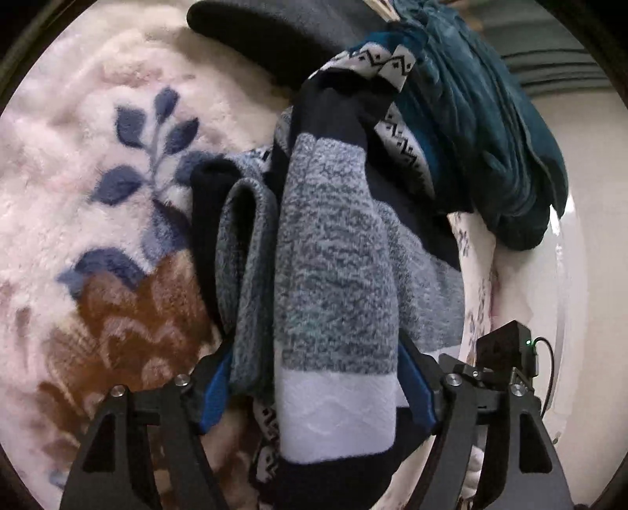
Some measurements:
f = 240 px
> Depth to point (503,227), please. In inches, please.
It's roughly 24.7 inches from the lens.
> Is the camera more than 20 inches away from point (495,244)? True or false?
true
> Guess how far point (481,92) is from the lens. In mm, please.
316 millimetres.
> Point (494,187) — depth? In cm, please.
37.6 centimetres.
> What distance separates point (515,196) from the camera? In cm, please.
The depth is 36.9 centimetres.
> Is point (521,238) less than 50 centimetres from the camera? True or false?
false
